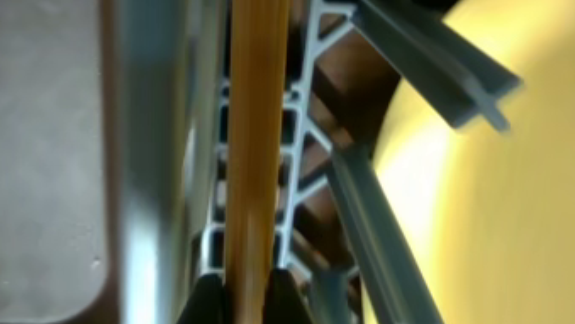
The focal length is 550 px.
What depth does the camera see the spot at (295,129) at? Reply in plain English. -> The camera is separated from the spot at (295,129) by 17.9 cm.
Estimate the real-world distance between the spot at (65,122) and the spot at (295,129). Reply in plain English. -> From the spot at (65,122) to the spot at (295,129) it is 8.0 cm.
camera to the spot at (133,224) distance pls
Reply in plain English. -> The distance from the camera to the spot at (133,224) is 9.3 cm.
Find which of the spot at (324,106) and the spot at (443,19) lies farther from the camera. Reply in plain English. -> Ranking the spot at (324,106) and the spot at (443,19) by depth, the farther comes out as the spot at (324,106).
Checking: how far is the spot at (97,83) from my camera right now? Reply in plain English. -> The spot at (97,83) has a depth from the camera of 17.9 cm.
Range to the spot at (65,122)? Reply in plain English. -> The picture puts the spot at (65,122) at a depth of 18.4 cm.
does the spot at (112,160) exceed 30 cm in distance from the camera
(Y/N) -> N
